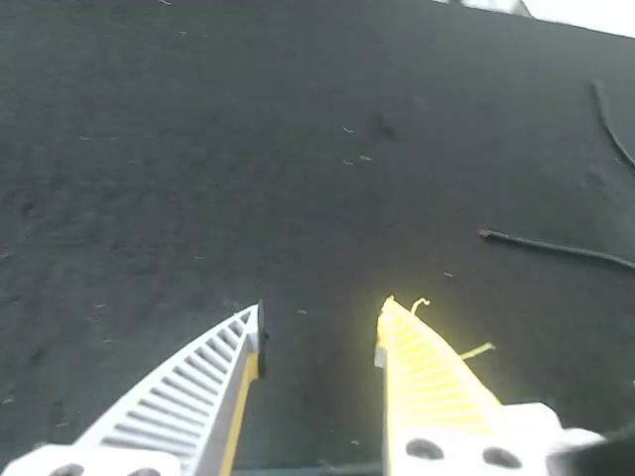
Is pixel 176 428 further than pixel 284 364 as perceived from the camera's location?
No

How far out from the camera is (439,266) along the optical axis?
230 mm

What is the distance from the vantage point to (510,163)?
0.285 m

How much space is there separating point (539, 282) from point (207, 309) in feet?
0.551

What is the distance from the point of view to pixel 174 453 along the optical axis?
7.6 cm

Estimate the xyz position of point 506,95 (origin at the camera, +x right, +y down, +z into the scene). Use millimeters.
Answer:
(144, -99, 327)

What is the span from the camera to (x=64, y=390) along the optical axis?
0.168m

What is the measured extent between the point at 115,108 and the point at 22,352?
0.461 ft

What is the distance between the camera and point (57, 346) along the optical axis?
0.578 ft

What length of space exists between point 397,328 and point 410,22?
325 mm

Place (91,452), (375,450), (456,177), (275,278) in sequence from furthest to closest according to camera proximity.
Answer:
(456,177)
(275,278)
(375,450)
(91,452)

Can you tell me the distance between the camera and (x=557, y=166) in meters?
0.290

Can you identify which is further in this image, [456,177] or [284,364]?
[456,177]

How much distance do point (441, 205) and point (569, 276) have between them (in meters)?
0.075

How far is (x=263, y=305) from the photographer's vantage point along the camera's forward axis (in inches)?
7.93

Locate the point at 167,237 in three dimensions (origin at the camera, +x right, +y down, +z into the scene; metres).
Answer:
(-0.065, 0.002, 0.212)

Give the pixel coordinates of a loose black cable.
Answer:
(556,249)

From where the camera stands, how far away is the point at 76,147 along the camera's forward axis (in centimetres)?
23.3
